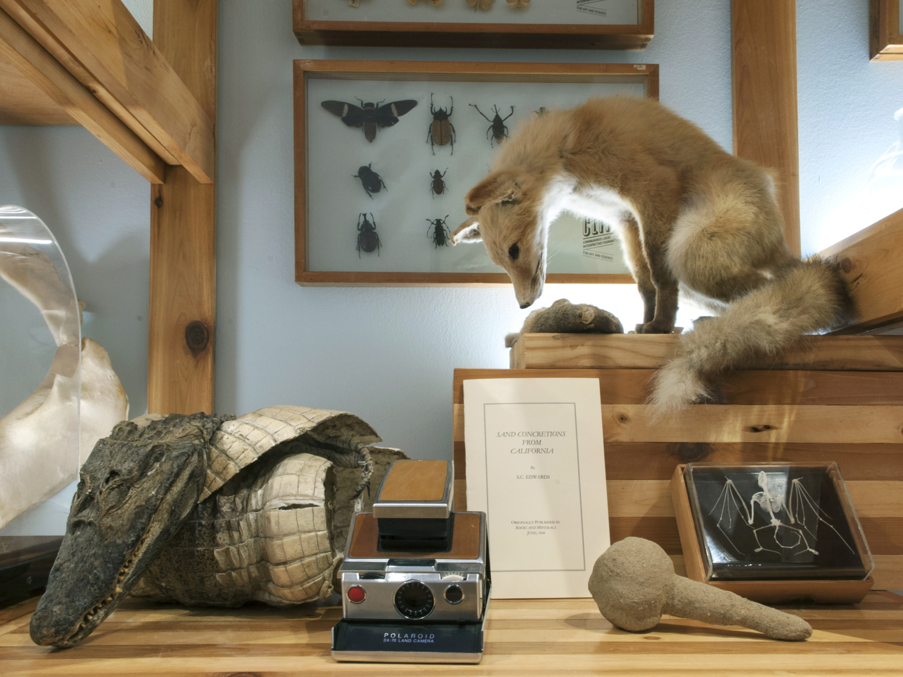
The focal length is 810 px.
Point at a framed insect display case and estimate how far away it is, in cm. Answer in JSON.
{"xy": [428, 167], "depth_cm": 99.2}
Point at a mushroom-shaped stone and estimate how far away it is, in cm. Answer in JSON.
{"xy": [666, 591], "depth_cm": 60.5}
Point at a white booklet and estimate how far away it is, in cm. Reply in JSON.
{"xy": [538, 480], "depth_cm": 75.5}
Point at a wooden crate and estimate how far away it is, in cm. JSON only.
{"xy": [759, 428], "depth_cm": 77.9}
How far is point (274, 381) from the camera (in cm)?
97.9
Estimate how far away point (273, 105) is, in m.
1.00
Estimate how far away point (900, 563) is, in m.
0.75
